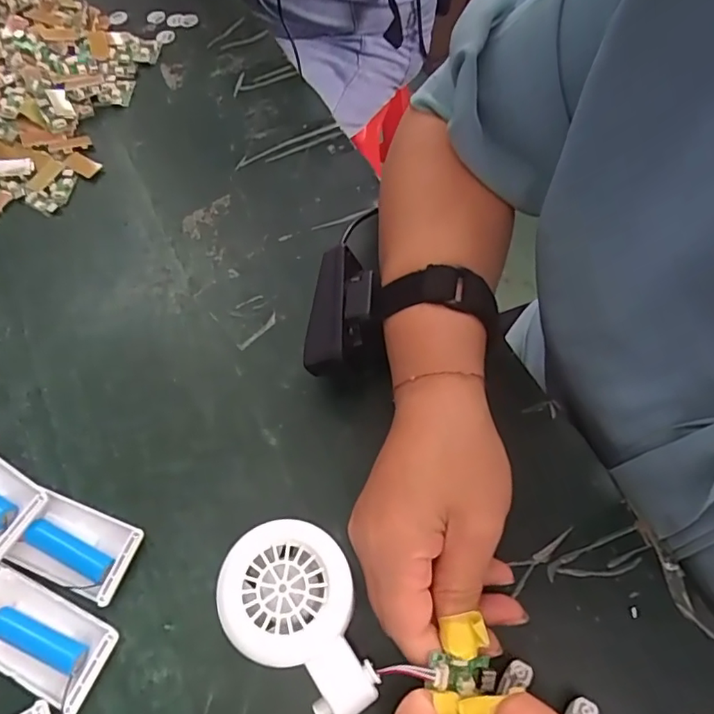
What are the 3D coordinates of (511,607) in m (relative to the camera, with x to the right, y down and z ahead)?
(0.073, 0.119, 0.258)

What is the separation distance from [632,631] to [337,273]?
0.23 m

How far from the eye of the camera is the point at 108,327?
13.56 inches

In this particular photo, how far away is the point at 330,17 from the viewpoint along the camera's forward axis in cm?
67.8

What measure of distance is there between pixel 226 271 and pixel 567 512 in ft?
0.84

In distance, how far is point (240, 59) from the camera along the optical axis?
0.46 metres

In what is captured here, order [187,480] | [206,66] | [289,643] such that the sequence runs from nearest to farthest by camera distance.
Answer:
1. [289,643]
2. [187,480]
3. [206,66]

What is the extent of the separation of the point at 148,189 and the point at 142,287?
0.08 m

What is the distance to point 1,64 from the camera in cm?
42.9

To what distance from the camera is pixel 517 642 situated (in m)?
0.27

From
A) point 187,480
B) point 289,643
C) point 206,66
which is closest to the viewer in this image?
point 289,643

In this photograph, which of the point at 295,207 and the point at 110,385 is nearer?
the point at 110,385

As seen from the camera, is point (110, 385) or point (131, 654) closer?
point (131, 654)

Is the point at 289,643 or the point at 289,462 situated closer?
the point at 289,643

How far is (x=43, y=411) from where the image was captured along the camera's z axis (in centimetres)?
32.1

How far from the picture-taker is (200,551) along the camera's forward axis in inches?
11.12

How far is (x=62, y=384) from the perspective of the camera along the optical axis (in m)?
0.33

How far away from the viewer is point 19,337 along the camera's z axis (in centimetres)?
34.5

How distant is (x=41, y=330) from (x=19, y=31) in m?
0.29

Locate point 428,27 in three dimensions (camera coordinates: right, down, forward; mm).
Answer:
(99, -465, 771)

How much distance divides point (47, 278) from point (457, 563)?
325 millimetres

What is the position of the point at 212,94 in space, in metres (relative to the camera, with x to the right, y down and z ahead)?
(-0.120, -0.216, 0.441)

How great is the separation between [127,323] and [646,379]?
1.004ft
